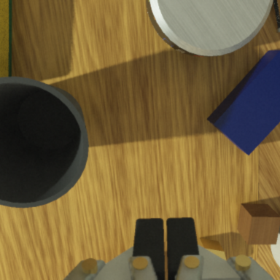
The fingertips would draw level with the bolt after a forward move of 17.1 centimeters.
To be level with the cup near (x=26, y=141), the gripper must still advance 12.7 centimeters.
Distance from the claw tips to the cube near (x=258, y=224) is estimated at 16.7 centimeters.
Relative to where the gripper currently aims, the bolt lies 8.9 centimeters right and 6.5 centimeters up.
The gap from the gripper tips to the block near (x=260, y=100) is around 15.9 centimeters.
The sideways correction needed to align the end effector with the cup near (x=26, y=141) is 10.3 centimeters left.
